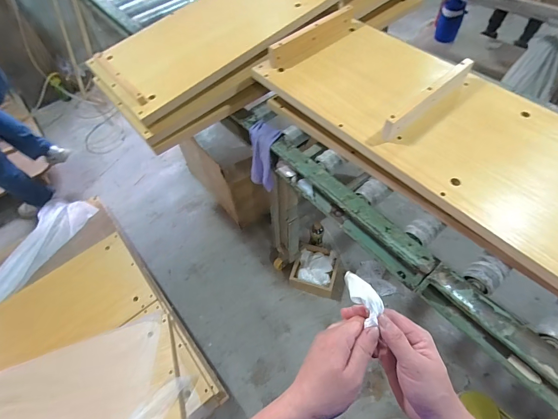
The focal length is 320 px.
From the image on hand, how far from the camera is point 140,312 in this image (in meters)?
1.155

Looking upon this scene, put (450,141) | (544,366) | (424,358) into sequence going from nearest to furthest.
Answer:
(424,358), (544,366), (450,141)

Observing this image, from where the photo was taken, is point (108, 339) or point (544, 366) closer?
point (544, 366)

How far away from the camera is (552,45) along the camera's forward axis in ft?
4.670

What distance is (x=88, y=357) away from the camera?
3.501 ft

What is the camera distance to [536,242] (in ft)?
1.859

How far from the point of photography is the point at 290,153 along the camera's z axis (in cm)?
86.2

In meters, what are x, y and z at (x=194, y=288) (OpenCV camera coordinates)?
(-0.381, 0.358, 1.427)

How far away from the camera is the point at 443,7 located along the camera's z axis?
6.226 ft

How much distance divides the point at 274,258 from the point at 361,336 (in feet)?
3.776

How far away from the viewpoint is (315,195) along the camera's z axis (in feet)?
2.927

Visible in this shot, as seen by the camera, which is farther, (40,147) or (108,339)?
(40,147)

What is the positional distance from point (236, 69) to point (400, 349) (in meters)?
0.844

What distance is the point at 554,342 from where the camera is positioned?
56.6cm

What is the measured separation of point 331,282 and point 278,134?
0.701 meters

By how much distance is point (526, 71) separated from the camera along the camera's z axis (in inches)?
59.35

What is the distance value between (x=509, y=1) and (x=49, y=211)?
7.424 ft

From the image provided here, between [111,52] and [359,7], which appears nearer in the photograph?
[111,52]

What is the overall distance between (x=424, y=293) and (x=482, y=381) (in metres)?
0.757

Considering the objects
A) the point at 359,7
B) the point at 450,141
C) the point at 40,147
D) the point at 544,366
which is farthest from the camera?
the point at 40,147

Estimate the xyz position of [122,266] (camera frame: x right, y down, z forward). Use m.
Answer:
(-0.631, 0.229, 1.271)

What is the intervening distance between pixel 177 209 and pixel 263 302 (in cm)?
71.2

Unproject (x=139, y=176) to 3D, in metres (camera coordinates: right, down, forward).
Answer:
(-0.816, -0.191, 1.854)
